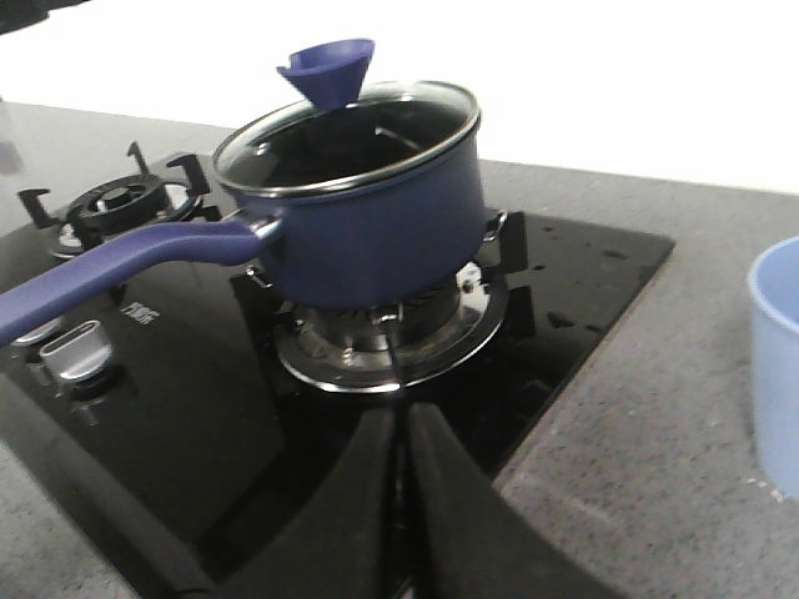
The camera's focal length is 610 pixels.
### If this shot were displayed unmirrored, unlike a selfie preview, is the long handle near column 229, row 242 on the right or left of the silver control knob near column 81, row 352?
right

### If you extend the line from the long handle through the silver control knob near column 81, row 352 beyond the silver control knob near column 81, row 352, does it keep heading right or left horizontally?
left

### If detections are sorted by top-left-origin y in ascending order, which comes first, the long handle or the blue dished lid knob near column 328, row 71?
the blue dished lid knob

